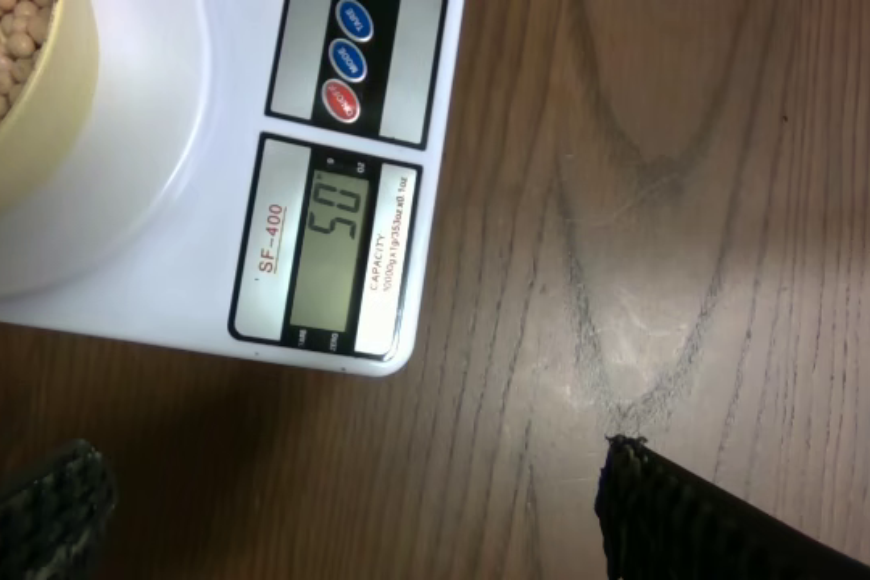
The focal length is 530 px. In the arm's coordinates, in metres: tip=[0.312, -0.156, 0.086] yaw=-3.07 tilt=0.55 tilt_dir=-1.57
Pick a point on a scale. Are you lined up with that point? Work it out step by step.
Scale: pixel (221, 232)
Where the gripper would land: (345, 406)
Gap right in the image ≈ -0.040 m
Gap up in the image ≈ 0.058 m
Image right, in the arm's axes = (cos(yaw), sin(yaw)) = (cos(-3.07), sin(-3.07)) = (-0.997, -0.072)
Image up, in the arm's axes = (-sin(yaw), cos(yaw)) = (0.072, -0.997)
Move = gap right · image right + gap up · image up = -0.040 · (-0.997, -0.072) + 0.058 · (0.072, -0.997) = (0.044, -0.055) m
New position = tip + move = (0.312, -0.156) + (0.044, -0.055) = (0.356, -0.211) m
Length of the move = √(0.044² + (-0.055)²) = 0.070 m
Lined up (within 0.02 m)? 0.070 ≥ 0.02, so no
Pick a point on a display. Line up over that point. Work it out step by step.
Display: pixel (335, 211)
Where the gripper would land: (345, 406)
Gap right in the image ≈ -0.004 m
Gap up in the image ≈ 0.067 m
Image right, in the arm's axes = (cos(yaw), sin(yaw)) = (cos(-3.07), sin(-3.07)) = (-0.997, -0.072)
Image up, in the arm's axes = (-sin(yaw), cos(yaw)) = (0.072, -0.997)
Move = gap right · image right + gap up · image up = -0.004 · (-0.997, -0.072) + 0.067 · (0.072, -0.997) = (0.009, -0.067) m
New position = tip + move = (0.312, -0.156) + (0.009, -0.067) = (0.321, -0.223) m
Length of the move = √(0.009² + (-0.067)²) = 0.068 m
Already lined up (within 0.02 m)? 0.068 ≥ 0.02, so no
